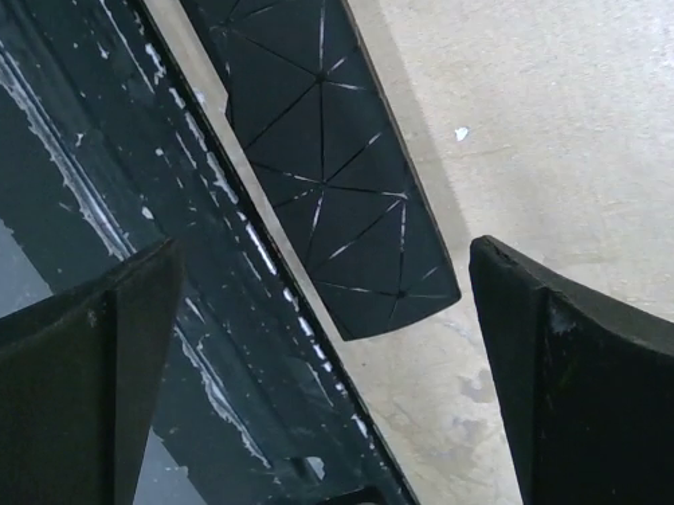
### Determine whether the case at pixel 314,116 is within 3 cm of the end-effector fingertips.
Nope

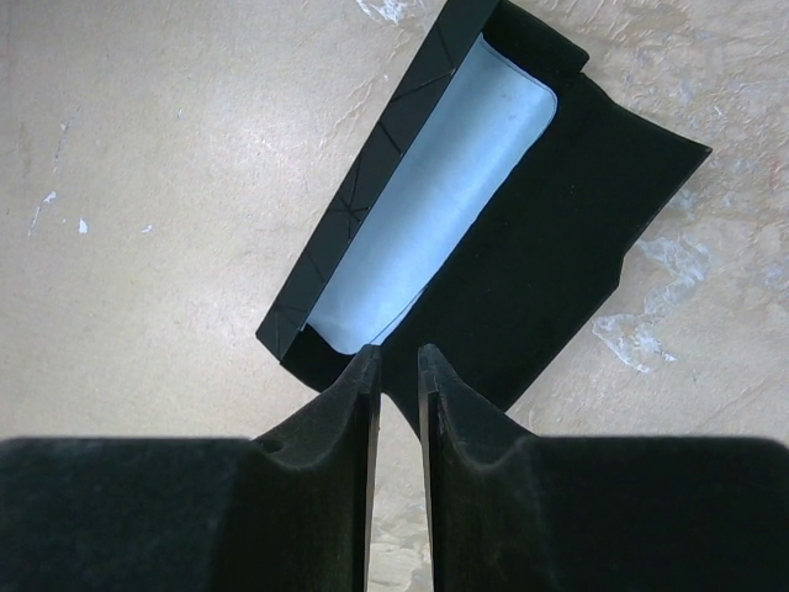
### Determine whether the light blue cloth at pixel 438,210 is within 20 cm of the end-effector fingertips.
Yep

